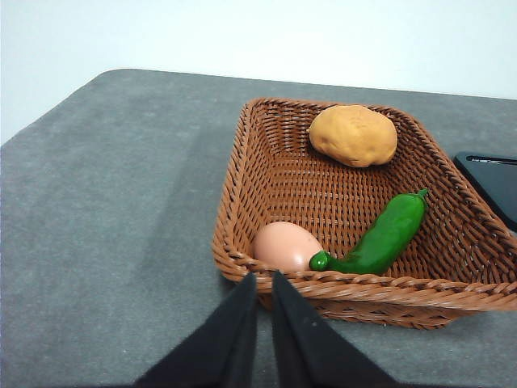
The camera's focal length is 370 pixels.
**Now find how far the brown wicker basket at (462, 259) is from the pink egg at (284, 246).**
About 129mm apart.

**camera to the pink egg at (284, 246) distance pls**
The depth is 245mm.

